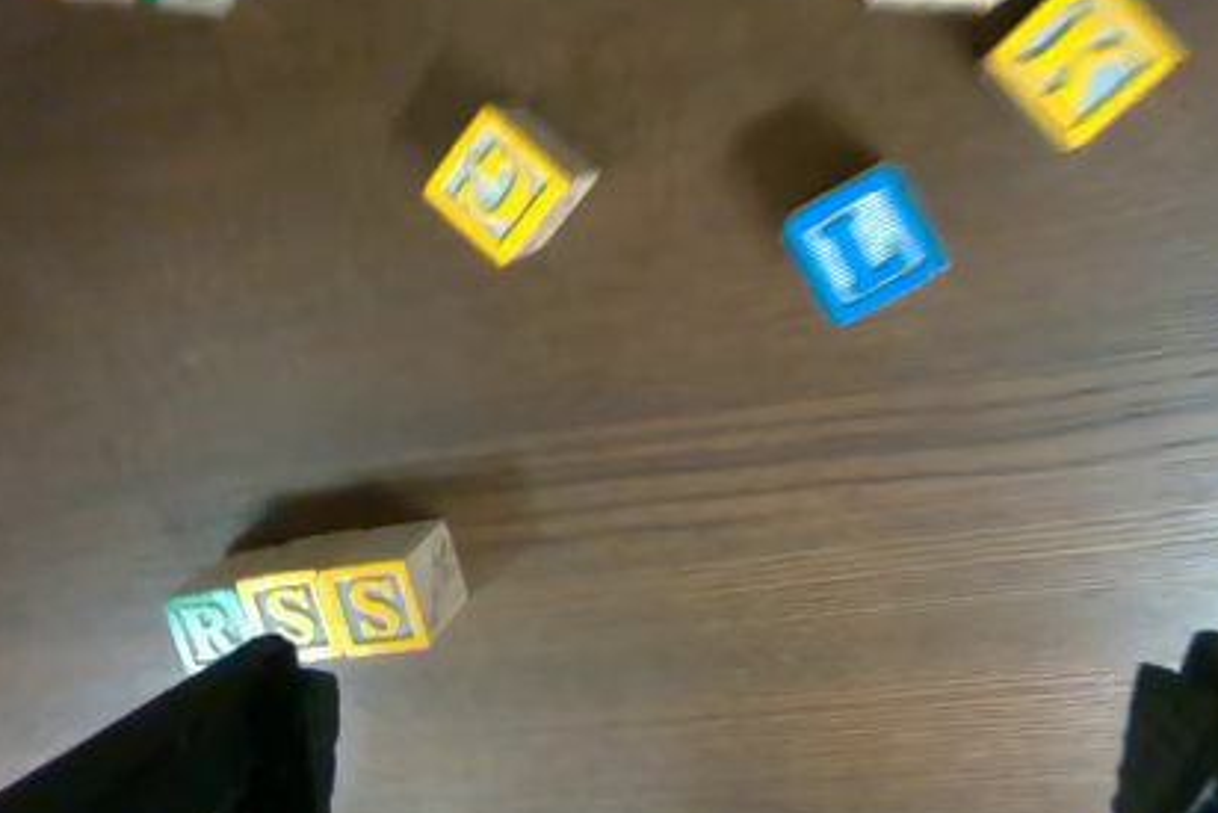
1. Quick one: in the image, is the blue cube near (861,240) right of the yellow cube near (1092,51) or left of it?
left
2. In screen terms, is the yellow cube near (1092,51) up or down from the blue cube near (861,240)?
up
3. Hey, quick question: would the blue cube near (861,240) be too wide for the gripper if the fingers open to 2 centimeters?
yes
